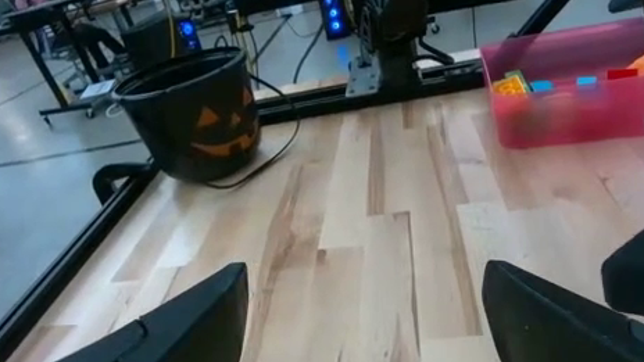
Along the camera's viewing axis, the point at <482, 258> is 0.4 metres out.
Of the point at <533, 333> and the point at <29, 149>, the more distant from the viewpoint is the point at <29, 149>.
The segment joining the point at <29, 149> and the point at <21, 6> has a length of 1.1 metres.
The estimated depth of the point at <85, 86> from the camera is 4.1 metres.
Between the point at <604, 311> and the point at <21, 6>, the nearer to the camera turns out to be the point at <604, 311>.
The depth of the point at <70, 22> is 3.7 metres.
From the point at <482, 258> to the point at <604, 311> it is 0.3 metres.
